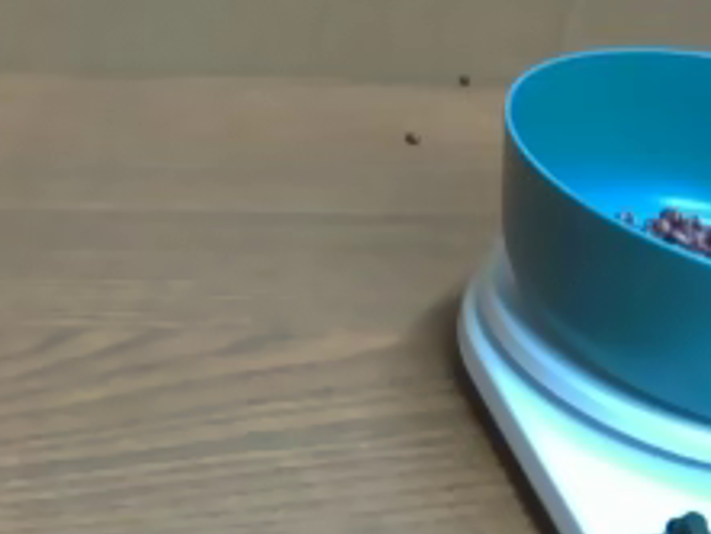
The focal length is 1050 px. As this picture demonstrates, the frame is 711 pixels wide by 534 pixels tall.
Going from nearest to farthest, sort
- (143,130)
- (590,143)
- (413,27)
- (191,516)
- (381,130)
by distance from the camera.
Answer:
(191,516) → (590,143) → (143,130) → (381,130) → (413,27)

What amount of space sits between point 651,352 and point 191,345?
160mm

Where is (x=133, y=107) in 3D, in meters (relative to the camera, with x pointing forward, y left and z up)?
(0.558, 0.121, 0.087)

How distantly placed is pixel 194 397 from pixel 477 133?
282 mm

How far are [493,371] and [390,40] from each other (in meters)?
0.312

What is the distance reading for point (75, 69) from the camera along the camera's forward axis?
1.930 feet

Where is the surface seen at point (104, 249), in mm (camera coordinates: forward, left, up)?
(437, 107, 7)

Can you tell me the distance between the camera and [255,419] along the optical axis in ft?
1.195

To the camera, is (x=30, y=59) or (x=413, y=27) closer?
(x=30, y=59)

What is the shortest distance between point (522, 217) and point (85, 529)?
167mm

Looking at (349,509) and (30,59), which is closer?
(349,509)

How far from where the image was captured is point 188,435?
351 mm

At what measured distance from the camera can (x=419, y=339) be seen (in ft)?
1.386

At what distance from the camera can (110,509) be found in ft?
1.039

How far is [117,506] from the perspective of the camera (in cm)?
31.9

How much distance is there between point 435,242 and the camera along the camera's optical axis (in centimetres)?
48.8

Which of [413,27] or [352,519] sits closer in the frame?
[352,519]

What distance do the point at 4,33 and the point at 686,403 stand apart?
16.35 inches

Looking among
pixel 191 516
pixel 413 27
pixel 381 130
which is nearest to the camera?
pixel 191 516

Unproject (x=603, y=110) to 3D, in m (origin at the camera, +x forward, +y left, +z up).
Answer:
(0.423, -0.092, 0.060)

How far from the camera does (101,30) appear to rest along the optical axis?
1.914 feet

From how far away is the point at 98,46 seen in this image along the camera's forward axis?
0.589 m

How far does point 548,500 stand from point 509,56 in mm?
378
